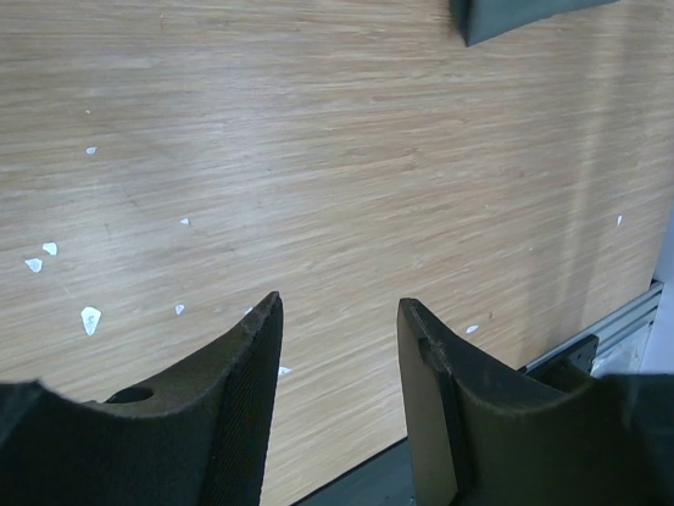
The actual distance between point (x=446, y=483) and point (x=456, y=307) is close to 15 inches.
The actual distance between point (x=279, y=133) and point (x=1, y=59) is close to 5 inches.
The actual distance between point (x=640, y=177) and point (x=354, y=138) is close to 18 inches.
In this image, the depth of point (x=446, y=483) is roughly 3 inches.
The additional distance from the camera to point (x=640, y=177), beyond point (x=535, y=48), is 8 inches.
Between point (x=279, y=133) and point (x=456, y=307), the one more in the foreground is point (x=279, y=133).
